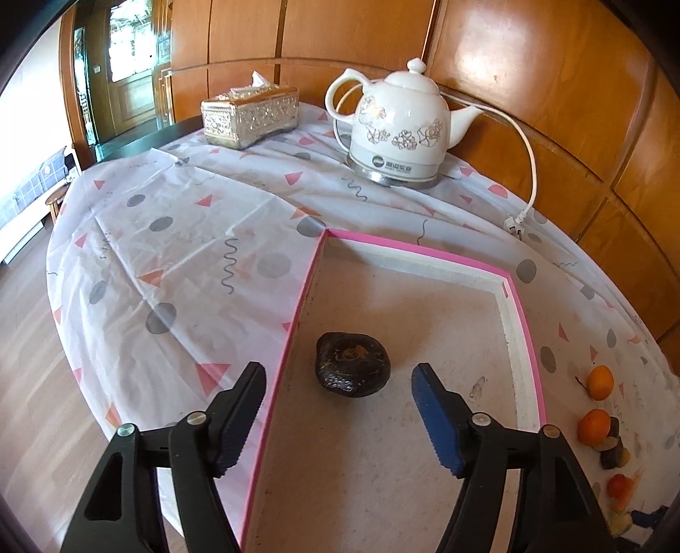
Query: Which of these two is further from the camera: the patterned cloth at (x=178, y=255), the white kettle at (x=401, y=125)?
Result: The white kettle, by depth.
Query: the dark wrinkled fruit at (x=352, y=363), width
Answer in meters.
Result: It measures about 0.045m.
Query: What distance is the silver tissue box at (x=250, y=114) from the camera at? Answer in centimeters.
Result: It's roughly 35.5cm from the lens.
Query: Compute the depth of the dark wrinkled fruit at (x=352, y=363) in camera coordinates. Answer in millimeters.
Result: The depth is 146mm.
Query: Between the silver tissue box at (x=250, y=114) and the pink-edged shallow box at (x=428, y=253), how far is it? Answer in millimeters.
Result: About 385mm, straight-line.
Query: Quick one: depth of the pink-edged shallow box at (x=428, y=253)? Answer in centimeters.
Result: I'd estimate 22.4cm.
